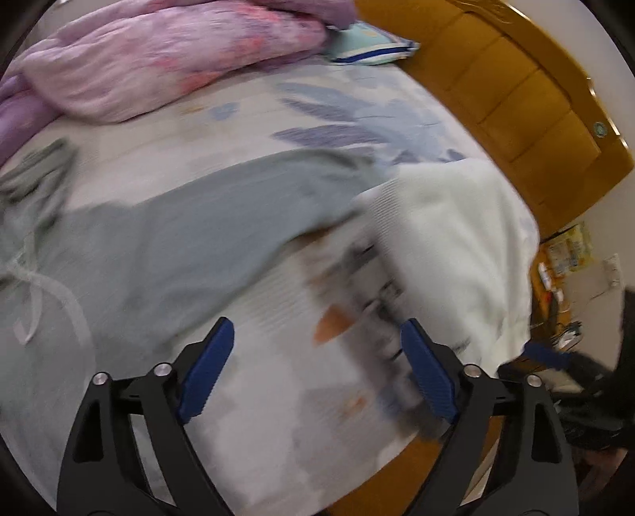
**Question:** how far the grey hoodie at (179, 238) from the point at (298, 130)
Reply in plain English.
**Answer:** The distance separating the grey hoodie at (179, 238) and the point at (298, 130) is roughly 306 mm.

**Question:** how far the point at (338, 104) from the point at (118, 261)
Reply in plain English.
**Answer:** The distance separating the point at (338, 104) and the point at (118, 261) is roughly 559 mm.

**Question:** how far the point at (374, 372) from the point at (221, 383)
Reply in plain English.
**Answer:** The distance separating the point at (374, 372) and the point at (221, 383) is roughly 191 mm.

**Question:** how far the point at (197, 88) from the point at (356, 149)
Reply in plain English.
**Answer:** The distance separating the point at (197, 88) and the point at (356, 149) is roughly 385 mm.

**Question:** Is the grey hoodie at (179, 238) further back in the scene than the point at (221, 383)? Write 1 for yes and 0 for no.
**Answer:** 1

**Question:** How far off is the point at (356, 149) from whoever took this picture? Reply in plain English.
**Answer:** The point at (356, 149) has a depth from the camera of 457 mm.

**Question:** Distance of the point at (374, 372) from the lens? Reply in plain English.
**Answer:** The distance from the camera to the point at (374, 372) is 292 mm.

